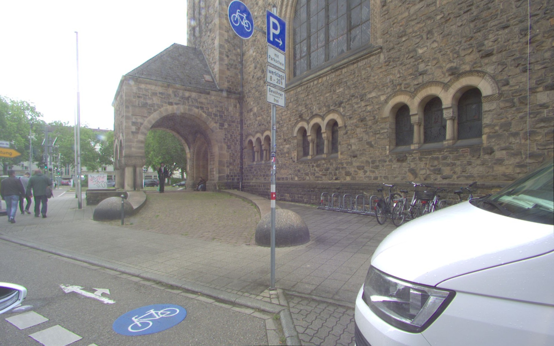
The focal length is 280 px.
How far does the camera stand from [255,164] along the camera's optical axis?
1798 centimetres

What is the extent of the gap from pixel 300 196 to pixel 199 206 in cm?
484

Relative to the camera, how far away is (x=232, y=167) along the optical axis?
19032 mm

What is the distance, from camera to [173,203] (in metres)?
13.2

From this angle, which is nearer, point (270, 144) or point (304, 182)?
point (304, 182)

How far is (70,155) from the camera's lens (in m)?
75.9

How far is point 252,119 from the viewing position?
18363 mm

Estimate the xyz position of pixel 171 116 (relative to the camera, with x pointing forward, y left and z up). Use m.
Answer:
(18.90, 7.05, 3.97)

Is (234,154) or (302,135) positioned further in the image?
(234,154)

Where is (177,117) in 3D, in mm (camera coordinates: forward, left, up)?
(19423, 6823, 3988)

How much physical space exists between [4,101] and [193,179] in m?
62.4

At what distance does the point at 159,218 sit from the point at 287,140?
25.3ft

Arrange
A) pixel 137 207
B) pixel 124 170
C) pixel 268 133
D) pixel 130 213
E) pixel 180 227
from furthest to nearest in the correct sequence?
pixel 124 170 → pixel 268 133 → pixel 137 207 → pixel 130 213 → pixel 180 227

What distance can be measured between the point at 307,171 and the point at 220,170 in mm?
7061

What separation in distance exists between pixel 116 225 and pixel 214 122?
1072cm

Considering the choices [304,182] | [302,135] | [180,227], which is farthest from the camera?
[302,135]

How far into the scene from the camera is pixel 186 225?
28.5ft

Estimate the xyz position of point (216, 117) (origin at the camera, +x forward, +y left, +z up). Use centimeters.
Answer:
(1841, 395, 378)

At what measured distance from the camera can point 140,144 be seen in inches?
625

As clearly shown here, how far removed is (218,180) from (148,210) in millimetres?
7552

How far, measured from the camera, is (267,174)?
16649mm

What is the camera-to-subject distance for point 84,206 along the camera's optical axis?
1378cm

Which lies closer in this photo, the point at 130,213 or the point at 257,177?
the point at 130,213
